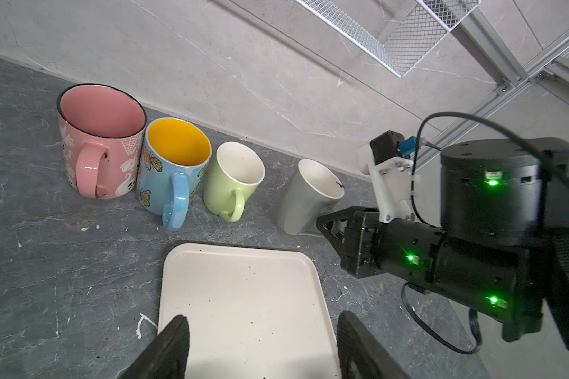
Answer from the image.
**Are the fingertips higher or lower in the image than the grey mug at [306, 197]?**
Lower.

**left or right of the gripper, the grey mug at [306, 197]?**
Right.

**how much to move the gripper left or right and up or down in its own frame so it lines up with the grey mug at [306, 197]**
6.7cm right / 6.9cm down.

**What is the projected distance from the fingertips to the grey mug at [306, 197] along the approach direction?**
24.8cm.

